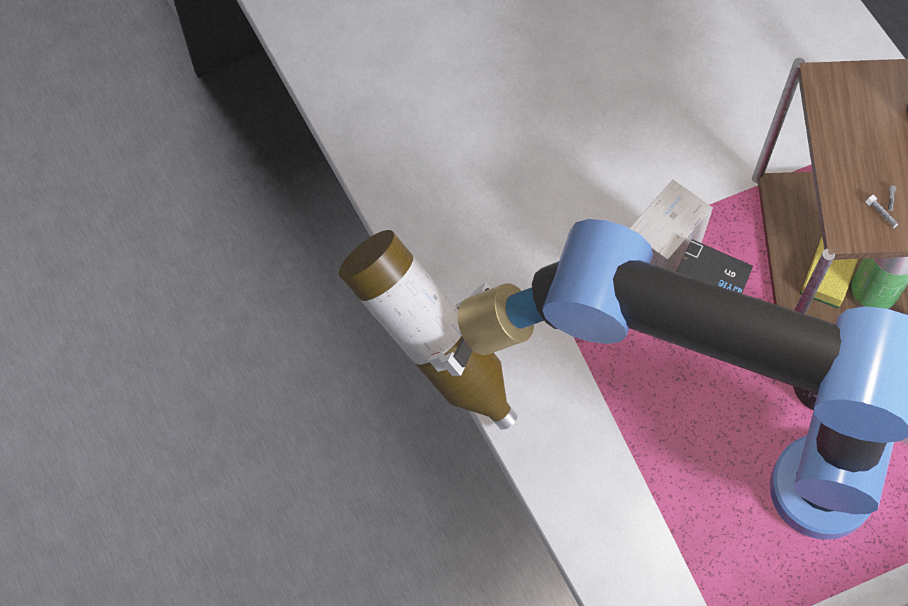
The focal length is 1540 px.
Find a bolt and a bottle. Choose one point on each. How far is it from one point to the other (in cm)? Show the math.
Bolt: pixel (881, 211), depth: about 185.1 cm
Bottle: pixel (423, 323), depth: about 194.5 cm
Gap across the image: about 56.7 cm
Depth gap = 194.5 - 185.1 = 9.4 cm
Straight-line distance = sqrt(gap across the image^2 + depth gap^2) = sqrt(56.7^2 + 9.4^2) = 57.5 cm
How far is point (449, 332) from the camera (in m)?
1.961
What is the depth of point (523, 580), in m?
2.899
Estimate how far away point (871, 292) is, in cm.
207.2
